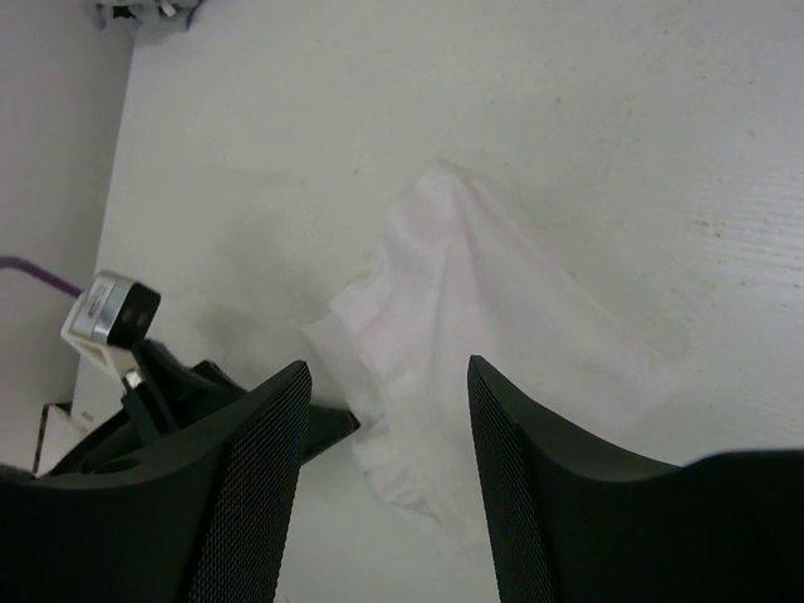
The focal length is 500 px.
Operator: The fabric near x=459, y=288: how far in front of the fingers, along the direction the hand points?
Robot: approximately 12.1cm
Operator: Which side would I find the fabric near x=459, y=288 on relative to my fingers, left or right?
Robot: right
